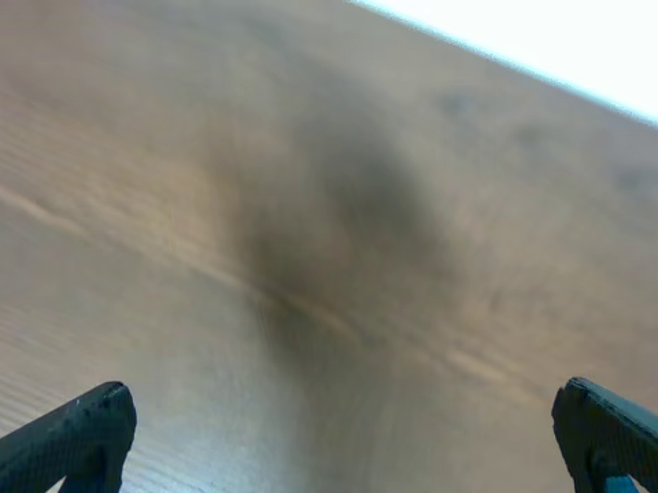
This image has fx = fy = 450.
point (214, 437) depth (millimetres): 307
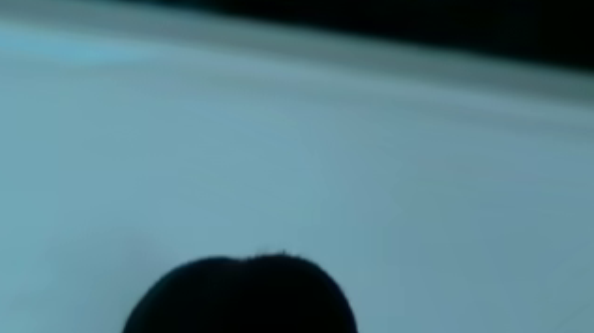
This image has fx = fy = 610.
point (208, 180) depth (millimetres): 432
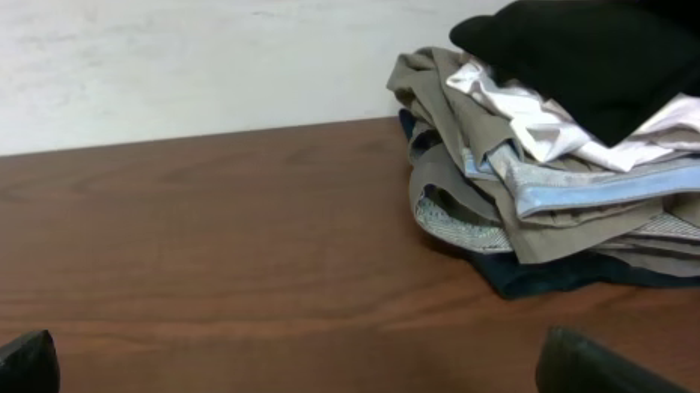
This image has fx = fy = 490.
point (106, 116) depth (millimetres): 578
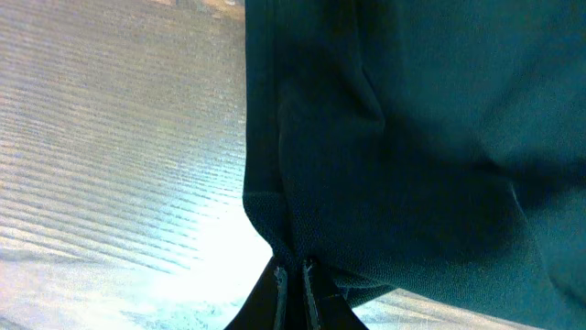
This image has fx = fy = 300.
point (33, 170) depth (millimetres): 199
